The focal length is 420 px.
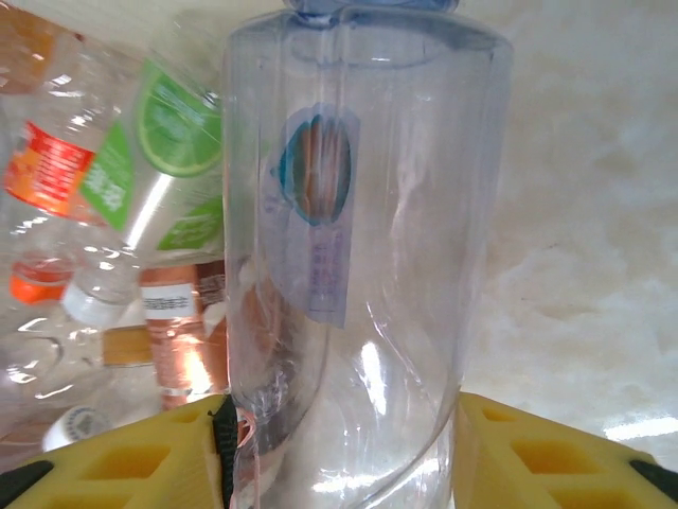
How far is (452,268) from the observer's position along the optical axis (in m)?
0.19

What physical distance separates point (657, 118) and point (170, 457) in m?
0.20

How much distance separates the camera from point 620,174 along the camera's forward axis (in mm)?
168

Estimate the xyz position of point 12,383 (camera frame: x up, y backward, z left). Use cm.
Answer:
(-7.2, -23.8, 18.9)

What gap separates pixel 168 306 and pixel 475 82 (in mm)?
165

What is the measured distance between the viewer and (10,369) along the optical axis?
0.783ft

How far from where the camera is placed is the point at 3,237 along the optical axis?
249mm

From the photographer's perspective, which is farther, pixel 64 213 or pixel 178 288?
pixel 64 213

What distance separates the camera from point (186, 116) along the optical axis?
175mm

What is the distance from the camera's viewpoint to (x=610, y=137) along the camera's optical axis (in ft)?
0.55

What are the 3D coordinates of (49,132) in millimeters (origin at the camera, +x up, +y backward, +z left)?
(63, -205, 144)

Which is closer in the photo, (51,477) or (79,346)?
(51,477)

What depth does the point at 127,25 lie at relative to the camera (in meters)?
0.20

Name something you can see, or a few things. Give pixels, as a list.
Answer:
- clear blue-capped bottle (360, 265)

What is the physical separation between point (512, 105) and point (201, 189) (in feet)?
0.48

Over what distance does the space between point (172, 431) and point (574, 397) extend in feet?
0.55

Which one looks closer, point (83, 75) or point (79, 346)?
point (83, 75)

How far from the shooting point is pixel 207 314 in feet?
0.56
